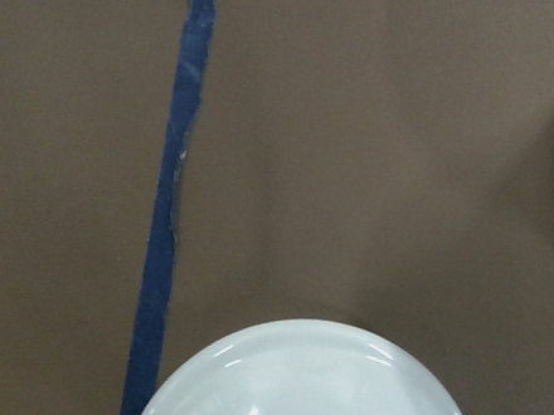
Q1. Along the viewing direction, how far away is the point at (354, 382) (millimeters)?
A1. About 163 mm

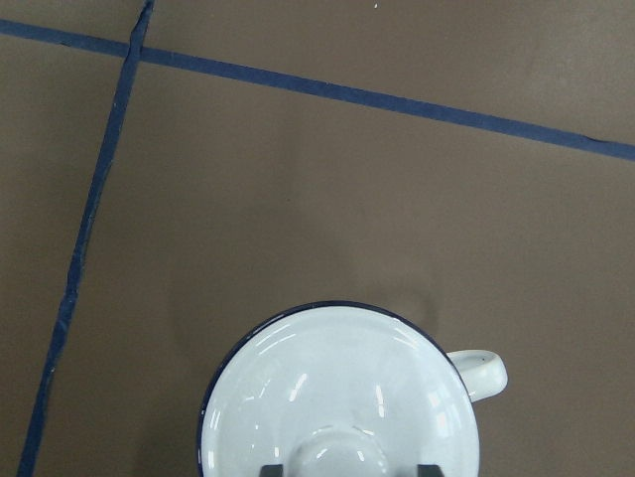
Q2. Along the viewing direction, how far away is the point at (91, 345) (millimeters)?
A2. About 282 mm

